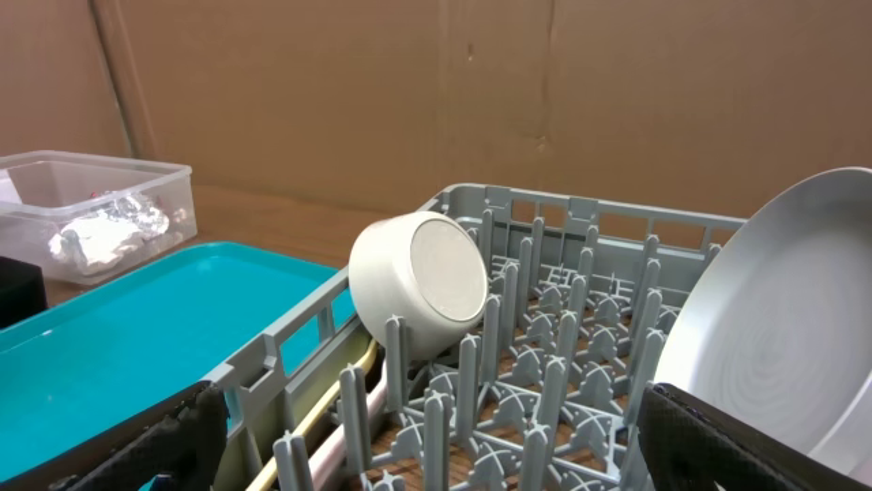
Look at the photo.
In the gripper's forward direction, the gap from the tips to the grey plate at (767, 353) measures 11.7 cm.
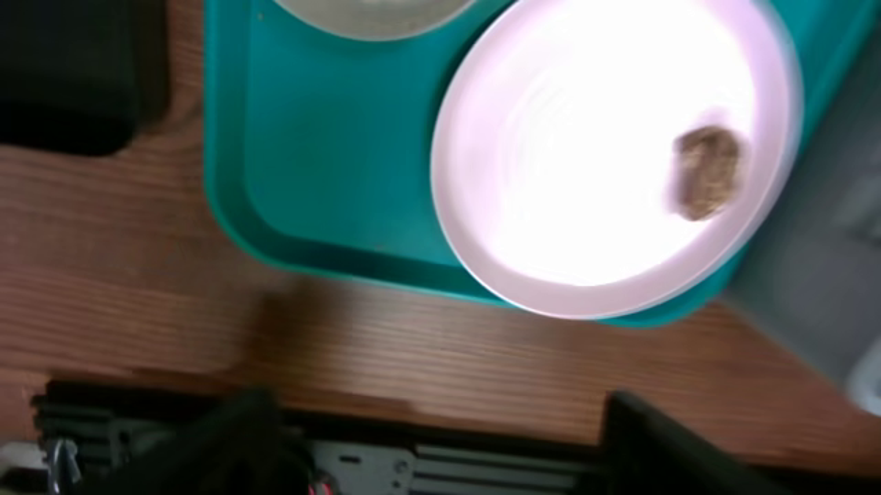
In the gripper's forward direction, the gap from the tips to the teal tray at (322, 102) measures 17.0 cm.
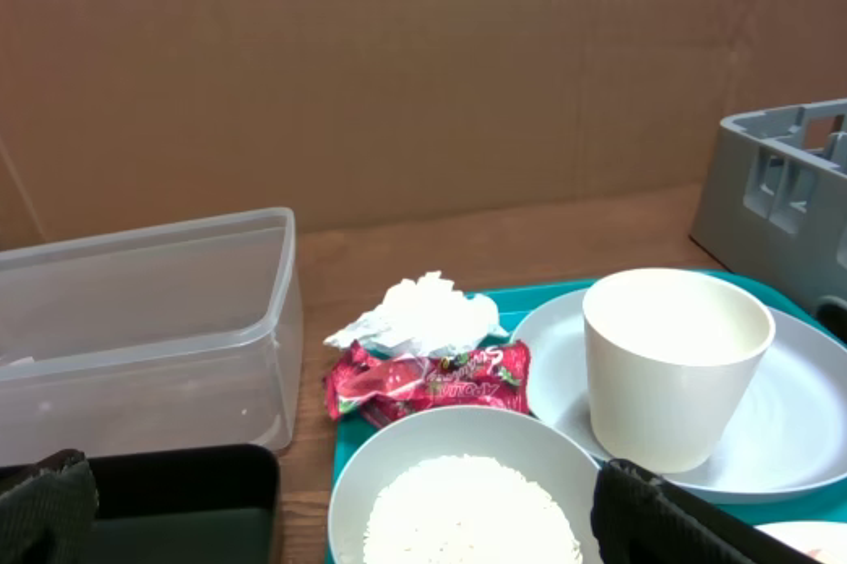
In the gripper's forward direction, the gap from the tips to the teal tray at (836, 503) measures 10.4 cm.
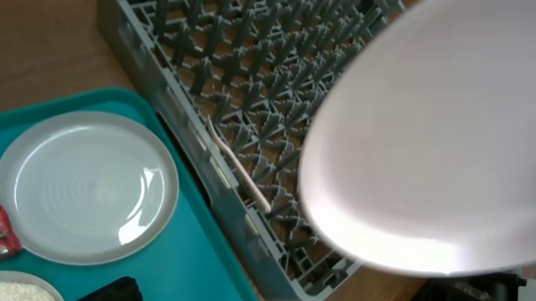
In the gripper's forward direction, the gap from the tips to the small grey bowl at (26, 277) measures 17.5 cm.
